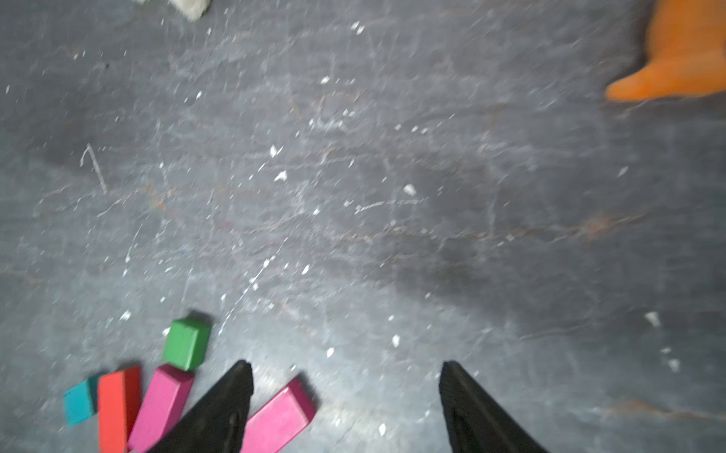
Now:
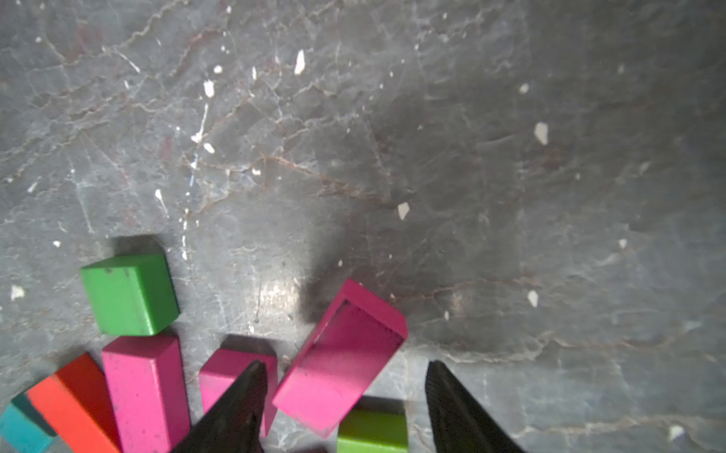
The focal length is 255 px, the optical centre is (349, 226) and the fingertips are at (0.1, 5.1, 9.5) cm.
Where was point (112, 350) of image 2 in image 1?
[161, 370]
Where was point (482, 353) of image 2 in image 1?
out of view
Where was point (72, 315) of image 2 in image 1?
[145, 340]
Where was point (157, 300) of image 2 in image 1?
[198, 351]
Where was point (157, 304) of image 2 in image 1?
[197, 353]
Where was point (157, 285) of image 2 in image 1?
[202, 342]
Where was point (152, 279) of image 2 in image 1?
[201, 338]
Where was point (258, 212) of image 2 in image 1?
[264, 325]
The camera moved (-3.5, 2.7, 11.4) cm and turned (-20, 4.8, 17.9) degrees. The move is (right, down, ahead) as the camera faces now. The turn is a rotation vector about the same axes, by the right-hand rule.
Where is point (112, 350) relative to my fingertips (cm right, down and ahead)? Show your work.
In image 1: (161, 370)
Lens distortion: small, but non-square pixels can throw off triangulation
Estimated depth ≈ 11.7 cm
Right of the camera ≈ -10.9 cm
Down from the camera ≈ 5.3 cm
Offset = (right, down, depth) - fingertips = (-10.9, 5.3, 11.7) - (0.1, 5.1, 9.5) = (-11.0, 0.2, 2.2) cm
Would the fingertips close on that exact spot? no
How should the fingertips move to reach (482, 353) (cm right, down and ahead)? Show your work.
In image 1: out of view, so can't triangulate
Estimated depth ≈ 10.5 cm
Right of the camera ≈ 5.5 cm
Down from the camera ≈ 4.9 cm
Offset = (right, down, depth) - fingertips = (5.5, 4.9, 10.5) - (0.1, 5.1, 9.5) = (5.4, -0.2, 1.0) cm
Would the fingertips close on that exact spot? no
